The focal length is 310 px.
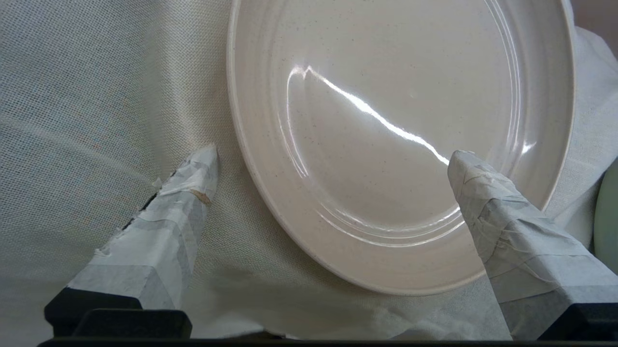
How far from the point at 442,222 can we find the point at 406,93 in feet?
0.24

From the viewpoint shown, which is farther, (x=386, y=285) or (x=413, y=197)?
(x=413, y=197)

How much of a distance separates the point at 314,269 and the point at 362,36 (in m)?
0.11

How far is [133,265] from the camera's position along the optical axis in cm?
7.3

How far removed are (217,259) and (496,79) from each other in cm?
18.6

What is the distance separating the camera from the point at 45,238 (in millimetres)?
133

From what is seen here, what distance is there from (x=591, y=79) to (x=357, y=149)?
23.0cm

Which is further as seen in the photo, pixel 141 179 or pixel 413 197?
pixel 413 197

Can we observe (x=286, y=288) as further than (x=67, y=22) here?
Yes

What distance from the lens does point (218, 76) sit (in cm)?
12.4

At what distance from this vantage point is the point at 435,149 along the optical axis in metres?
0.17

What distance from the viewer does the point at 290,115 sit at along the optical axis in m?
0.14

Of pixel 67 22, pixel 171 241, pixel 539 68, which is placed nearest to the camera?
pixel 171 241

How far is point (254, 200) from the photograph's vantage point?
0.440 feet

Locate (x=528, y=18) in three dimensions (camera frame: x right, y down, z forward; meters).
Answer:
(0.134, -0.097, 0.190)

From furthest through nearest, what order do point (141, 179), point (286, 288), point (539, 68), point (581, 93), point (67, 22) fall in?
point (581, 93)
point (539, 68)
point (286, 288)
point (141, 179)
point (67, 22)

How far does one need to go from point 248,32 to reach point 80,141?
3.12 inches

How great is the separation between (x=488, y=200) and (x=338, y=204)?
0.225ft

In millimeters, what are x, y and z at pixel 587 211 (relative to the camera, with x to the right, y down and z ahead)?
(214, 26, 239)

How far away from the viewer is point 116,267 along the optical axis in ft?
0.24

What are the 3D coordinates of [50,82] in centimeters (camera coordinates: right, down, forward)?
(-9.4, -3.5, 11.4)

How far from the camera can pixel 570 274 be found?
72mm

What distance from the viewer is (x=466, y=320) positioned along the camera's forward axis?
228 mm
